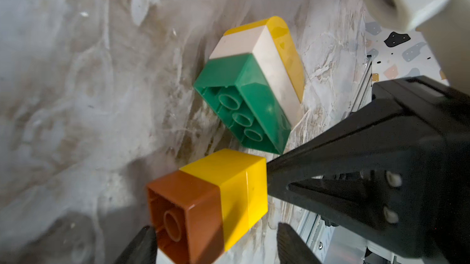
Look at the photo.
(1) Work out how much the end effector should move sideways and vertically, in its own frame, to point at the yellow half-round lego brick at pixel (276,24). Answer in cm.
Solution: right: 3.4 centimeters / up: 7.7 centimeters
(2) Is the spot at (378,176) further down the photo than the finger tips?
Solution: no
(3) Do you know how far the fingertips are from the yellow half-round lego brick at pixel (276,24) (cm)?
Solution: 11.0 centimeters
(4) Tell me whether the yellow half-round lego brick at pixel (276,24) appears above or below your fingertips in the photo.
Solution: above
